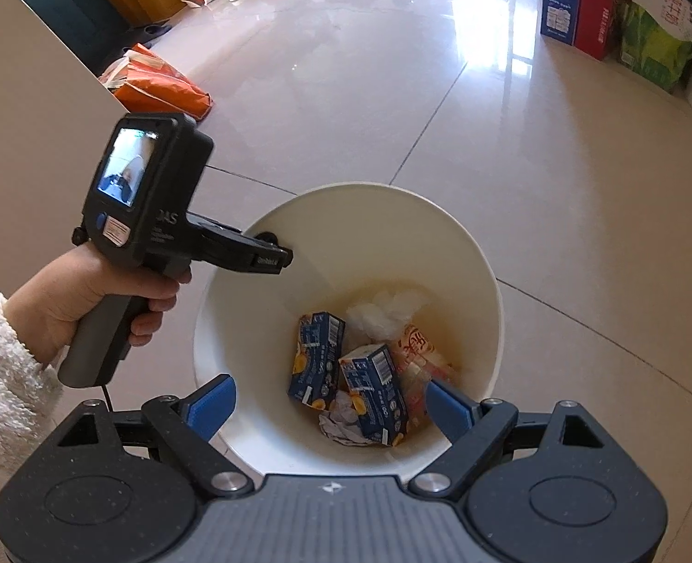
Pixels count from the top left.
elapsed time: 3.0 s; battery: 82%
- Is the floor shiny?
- Yes, the floor is shiny and reflects light.
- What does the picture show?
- A hand holds a black device with a screen over a round white bin containing small blue boxes and wrappers, on a shiny tiled floor, with gripper jaws in the foreground.
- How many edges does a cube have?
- 12 edges
- What distance separates the spot located at (389, 308) from the camera?
- 0.42 m, roughly.
- Taking depth into account, what's the distance between the red-and-white wrapper located at (417, 349) and the spot located at (389, 308)?
- Just about 0.06 m.
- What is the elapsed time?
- 3.0 s
- Please report the distance between the lens and the point at (513, 80).
- It's 0.67 m away.
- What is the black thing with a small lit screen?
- A handheld device with a pistol-style grip
